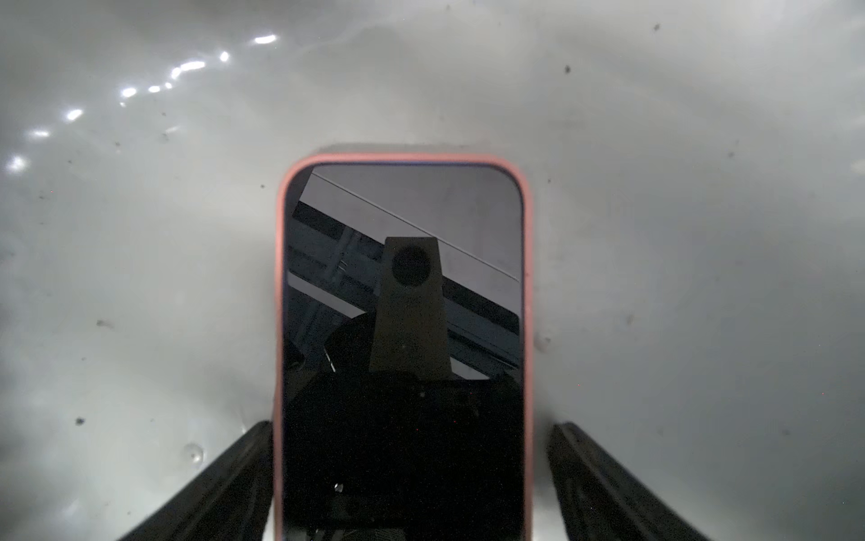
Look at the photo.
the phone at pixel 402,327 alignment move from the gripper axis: Left 6 millimeters; up 33 millimeters
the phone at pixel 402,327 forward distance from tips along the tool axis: 10 millimeters
